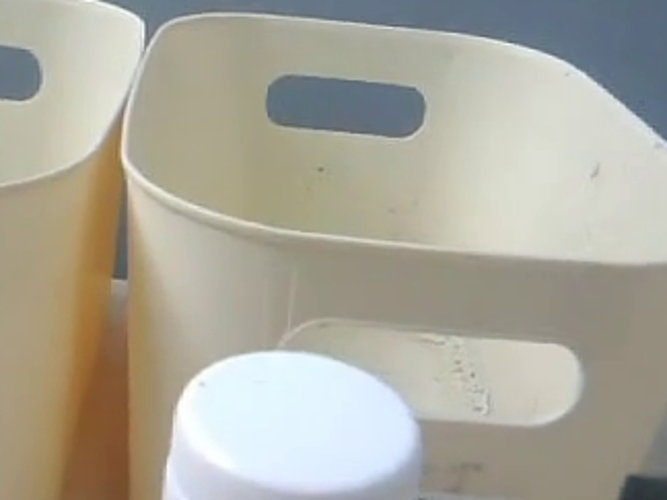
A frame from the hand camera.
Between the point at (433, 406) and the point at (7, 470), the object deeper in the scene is the point at (433, 406).
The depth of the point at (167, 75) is 40.8 cm.
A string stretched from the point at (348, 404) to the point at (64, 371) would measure 16.7 cm.
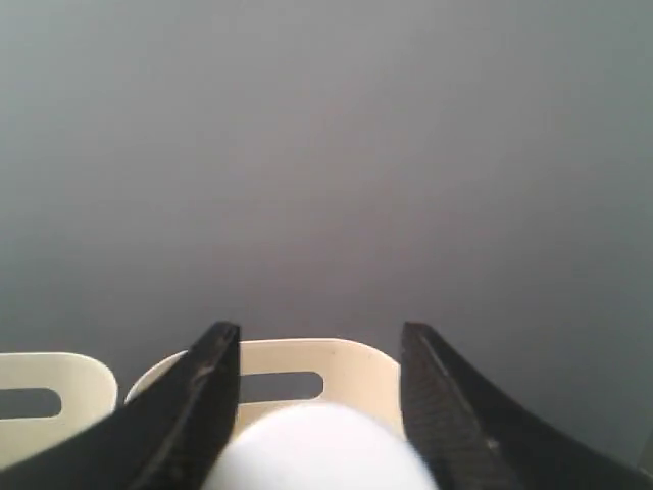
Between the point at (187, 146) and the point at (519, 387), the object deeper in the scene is the point at (519, 387).
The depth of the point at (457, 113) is 59.7 cm.
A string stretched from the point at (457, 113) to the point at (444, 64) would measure 5.9 cm.
